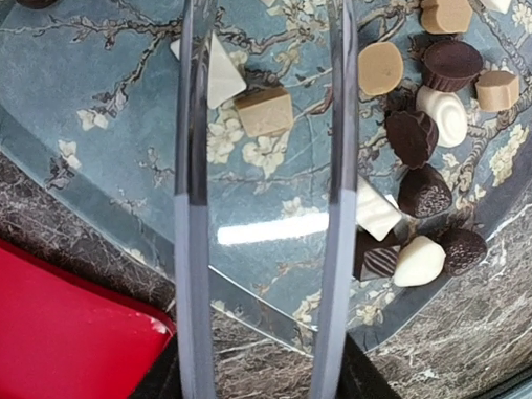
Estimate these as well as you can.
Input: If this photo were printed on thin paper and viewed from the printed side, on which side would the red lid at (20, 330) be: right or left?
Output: left
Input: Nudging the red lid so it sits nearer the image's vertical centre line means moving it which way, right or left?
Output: right
